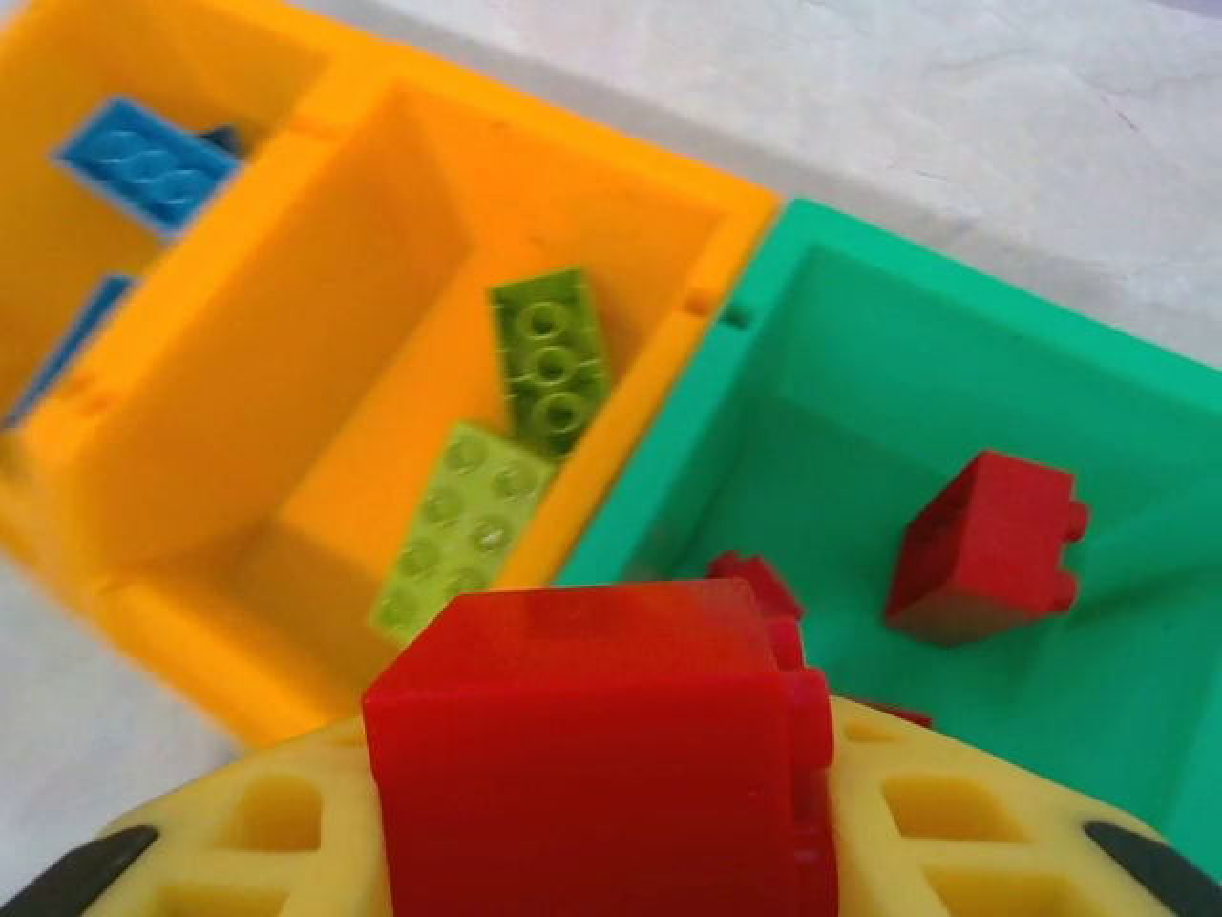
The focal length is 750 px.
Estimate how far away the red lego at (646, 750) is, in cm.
6.2
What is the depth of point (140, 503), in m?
0.193
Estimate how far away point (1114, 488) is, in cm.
17.7
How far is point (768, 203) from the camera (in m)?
0.173
